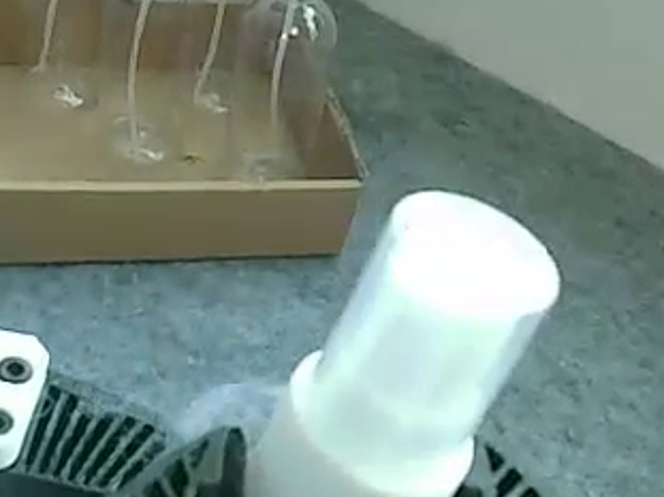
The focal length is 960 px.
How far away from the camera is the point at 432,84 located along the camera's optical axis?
54.4 cm

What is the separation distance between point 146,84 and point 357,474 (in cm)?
39.8

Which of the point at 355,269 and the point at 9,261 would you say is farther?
the point at 355,269

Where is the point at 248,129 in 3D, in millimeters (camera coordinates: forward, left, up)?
(426, 37, 53)

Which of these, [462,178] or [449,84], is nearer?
[462,178]

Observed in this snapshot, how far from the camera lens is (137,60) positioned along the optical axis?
0.44m

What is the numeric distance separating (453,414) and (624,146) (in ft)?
1.52

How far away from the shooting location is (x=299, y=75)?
15.68 inches

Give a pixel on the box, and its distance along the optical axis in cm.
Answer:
(156, 216), 37.6 cm

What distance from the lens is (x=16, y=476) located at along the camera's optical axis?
138 mm

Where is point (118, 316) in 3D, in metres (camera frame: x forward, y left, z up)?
(0.370, 0.082, -0.026)

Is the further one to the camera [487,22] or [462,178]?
[487,22]

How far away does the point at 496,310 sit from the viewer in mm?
95

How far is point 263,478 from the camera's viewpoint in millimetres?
114

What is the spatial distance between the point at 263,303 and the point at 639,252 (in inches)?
7.55

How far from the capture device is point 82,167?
0.43 metres

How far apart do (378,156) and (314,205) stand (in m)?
0.10

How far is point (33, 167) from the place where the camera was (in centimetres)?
42.4
